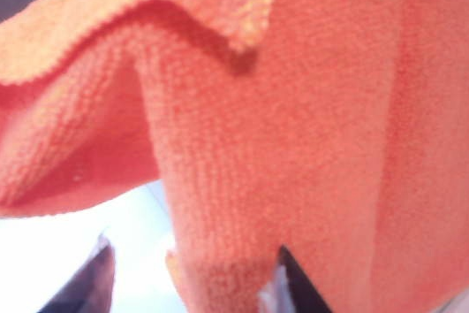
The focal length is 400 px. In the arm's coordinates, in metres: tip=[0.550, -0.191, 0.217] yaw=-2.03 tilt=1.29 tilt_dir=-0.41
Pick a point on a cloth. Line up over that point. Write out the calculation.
Cloth: at (295, 110)
Where the gripper would land: (192, 262)
Offset right in the image ≈ 0.026 m
Offset up in the image ≈ 0.025 m
Image right, in the arm's axes = (cos(yaw), sin(yaw)) = (cos(-2.03), sin(-2.03)) = (-0.443, -0.896)
Image up, in the arm's axes = (-sin(yaw), cos(yaw)) = (0.896, -0.443)
Move = offset right × image right + offset up × image up = 0.026 × (-0.443, -0.896) + 0.025 × (0.896, -0.443) = (0.011, -0.034) m
Goal = tip + move = (0.550, -0.191) + (0.011, -0.034) = (0.561, -0.225) m
Length of the move = √(0.011² + (-0.034)²) = 0.036 m
Lined up to begin with (within 0.02 m)? 0.036 ≥ 0.02, so no
